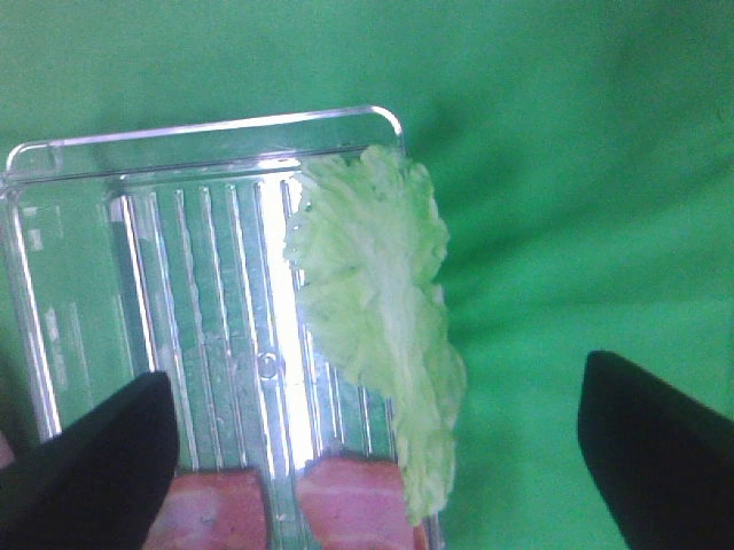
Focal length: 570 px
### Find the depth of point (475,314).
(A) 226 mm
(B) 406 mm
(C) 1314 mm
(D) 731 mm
A

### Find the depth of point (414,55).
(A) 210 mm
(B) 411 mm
A

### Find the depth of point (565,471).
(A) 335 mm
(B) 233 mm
B

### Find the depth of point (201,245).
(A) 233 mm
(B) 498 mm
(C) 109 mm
A

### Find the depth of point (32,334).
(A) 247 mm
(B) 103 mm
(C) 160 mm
A

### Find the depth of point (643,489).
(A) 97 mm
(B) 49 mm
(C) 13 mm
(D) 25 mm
A

